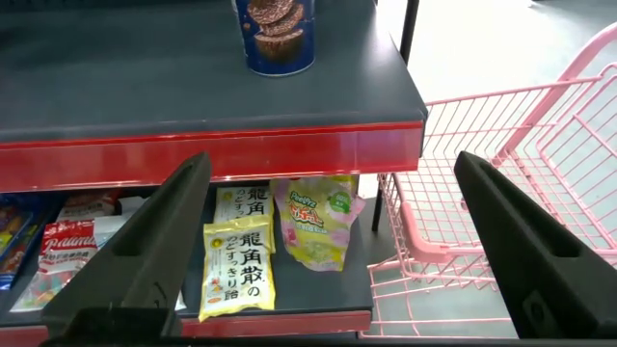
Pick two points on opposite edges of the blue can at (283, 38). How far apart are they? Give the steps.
Physical size ≈ 5.9 cm
Opposite edges: (243, 38), (313, 38)
Size in pixels = 313 - 243 = 70 px
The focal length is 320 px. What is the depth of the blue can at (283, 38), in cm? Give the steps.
Distance = focal length * physical size / size in pixels = 320 * 5.9 / 70 = 27.0 cm
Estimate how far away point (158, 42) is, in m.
0.351
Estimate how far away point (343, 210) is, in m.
0.509
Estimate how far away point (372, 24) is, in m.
0.338
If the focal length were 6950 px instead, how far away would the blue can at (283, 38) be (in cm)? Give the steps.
Distance = focal length * physical size / size in pixels = 6950 * 5.9 / 70 = 585.8 cm
